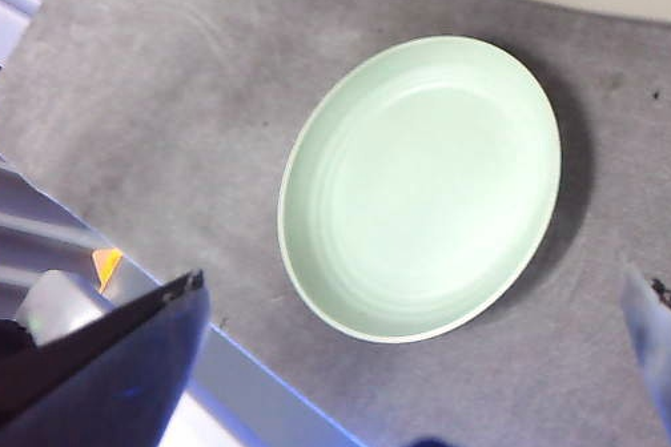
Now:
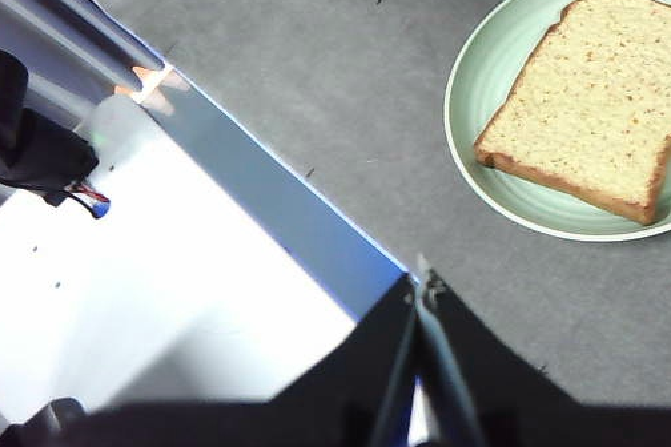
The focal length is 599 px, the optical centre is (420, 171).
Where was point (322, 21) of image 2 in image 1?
[217, 156]
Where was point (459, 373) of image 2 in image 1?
on the gripper
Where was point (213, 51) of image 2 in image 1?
[125, 207]
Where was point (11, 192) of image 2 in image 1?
out of view
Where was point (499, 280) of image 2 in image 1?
[413, 412]
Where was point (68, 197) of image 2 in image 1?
hidden
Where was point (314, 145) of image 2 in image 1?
[224, 291]
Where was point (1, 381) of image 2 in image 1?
out of view
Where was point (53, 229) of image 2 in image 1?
hidden
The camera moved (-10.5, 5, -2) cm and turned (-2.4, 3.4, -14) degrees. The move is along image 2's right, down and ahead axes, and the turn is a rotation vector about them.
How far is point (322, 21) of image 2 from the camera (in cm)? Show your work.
In image 1: (217, 156)
Lens distortion: small
Corrected for the turn = (217, 156) rotated by (2.4, -3.4, 14) degrees = (189, 76)
Parallax in x = 189 - 322 = -133 px
Pixels from centre = 189 - 420 = -231 px
Depth = (focal length × move right - pixels from centre × move ahead) / parallax = (599 × (-10.5) - (-231) × (-2)) / (-133) = (-6289.5 - 462) / (-133) = -6751.5 / (-133) = 50.8 cm
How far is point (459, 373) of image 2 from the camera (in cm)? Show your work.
In image 1: it moves with the camera, so can't triangulate
Estimated depth ≈ 8.7 cm
